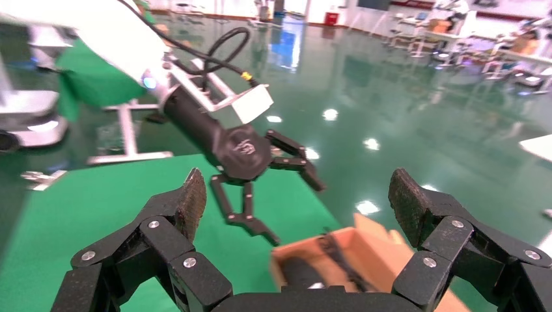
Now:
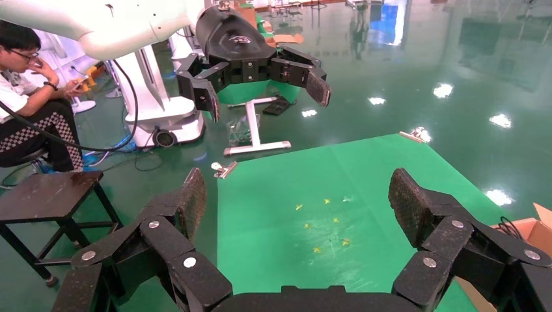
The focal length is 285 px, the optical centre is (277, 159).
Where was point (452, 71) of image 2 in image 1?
[337, 97]
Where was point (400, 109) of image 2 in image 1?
[289, 127]
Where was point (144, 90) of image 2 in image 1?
out of view
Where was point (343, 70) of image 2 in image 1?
[240, 85]
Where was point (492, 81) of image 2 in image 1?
[364, 110]
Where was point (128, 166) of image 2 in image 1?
out of view
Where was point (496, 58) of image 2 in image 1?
[368, 91]
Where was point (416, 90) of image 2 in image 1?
[305, 111]
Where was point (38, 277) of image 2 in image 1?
out of view
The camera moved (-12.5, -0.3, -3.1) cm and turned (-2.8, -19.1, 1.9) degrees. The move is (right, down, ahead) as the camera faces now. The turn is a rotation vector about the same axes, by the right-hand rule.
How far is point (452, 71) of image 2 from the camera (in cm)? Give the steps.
Same point in image 1: (337, 97)
Lens distortion: small
With the camera's turn undone = (337, 97) rotated by (2.8, 19.1, -1.9) degrees = (447, 68)
Parallax in x = 447 - 452 = -5 px, too small to triangulate
Depth by eye ≈ 298.1 cm
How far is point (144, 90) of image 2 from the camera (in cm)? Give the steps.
Same point in image 1: out of view, so can't triangulate
Depth by eye ≈ 222.8 cm
